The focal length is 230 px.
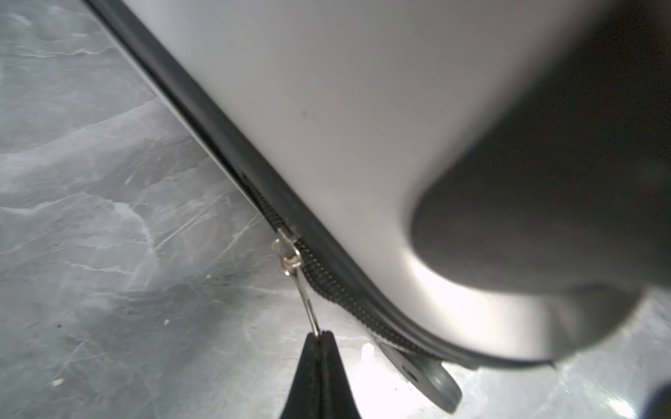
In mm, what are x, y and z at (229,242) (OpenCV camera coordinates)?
(-79, 24, 195)

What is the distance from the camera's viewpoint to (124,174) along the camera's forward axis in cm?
20.3

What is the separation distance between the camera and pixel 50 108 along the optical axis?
21.4 cm

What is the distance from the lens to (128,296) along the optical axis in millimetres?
175

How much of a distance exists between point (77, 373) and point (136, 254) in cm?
7.9

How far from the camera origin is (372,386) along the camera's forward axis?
0.173 metres

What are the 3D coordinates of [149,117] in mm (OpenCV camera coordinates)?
(-166, -85, 222)

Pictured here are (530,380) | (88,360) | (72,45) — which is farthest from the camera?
(72,45)

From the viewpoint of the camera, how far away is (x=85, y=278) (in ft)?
0.576

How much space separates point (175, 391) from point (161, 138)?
0.639 ft

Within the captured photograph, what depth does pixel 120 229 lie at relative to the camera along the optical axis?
189mm

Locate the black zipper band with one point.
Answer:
(327, 279)

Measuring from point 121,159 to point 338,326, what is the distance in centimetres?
23.0

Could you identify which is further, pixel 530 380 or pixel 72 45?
pixel 72 45

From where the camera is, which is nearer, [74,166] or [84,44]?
[74,166]

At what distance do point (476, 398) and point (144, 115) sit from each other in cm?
36.8

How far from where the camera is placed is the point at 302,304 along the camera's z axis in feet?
0.613

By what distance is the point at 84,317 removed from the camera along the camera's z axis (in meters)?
0.168

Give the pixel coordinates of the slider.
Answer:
(287, 254)
